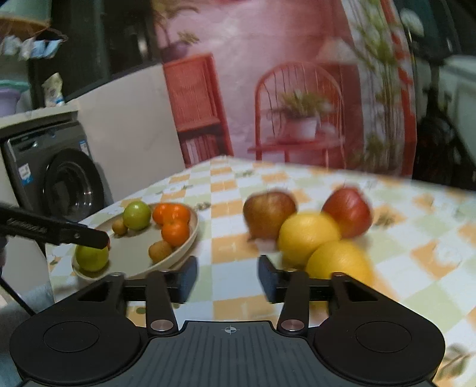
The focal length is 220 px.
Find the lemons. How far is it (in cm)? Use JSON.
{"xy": [308, 234], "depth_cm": 19.5}
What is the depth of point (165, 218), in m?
0.313
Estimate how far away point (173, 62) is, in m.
0.740
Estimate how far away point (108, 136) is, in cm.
114.6
